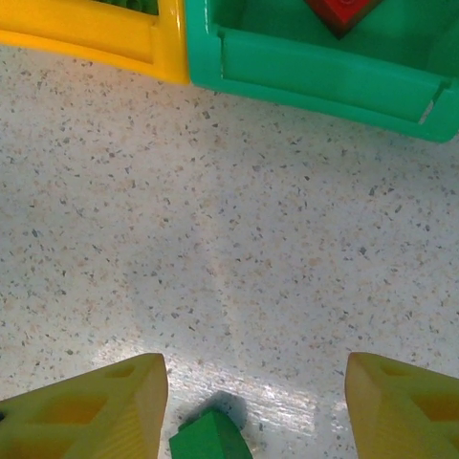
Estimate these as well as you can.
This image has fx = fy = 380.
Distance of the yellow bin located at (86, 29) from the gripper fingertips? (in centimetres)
Something like 16.6 centimetres.
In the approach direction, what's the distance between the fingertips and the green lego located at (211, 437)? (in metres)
0.060 metres forward.
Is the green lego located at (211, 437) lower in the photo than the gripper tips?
Yes.
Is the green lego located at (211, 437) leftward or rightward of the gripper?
Left for the green lego located at (211, 437).
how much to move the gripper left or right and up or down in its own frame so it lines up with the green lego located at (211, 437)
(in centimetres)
Move the gripper 2.2 centimetres left and 11.1 centimetres down.
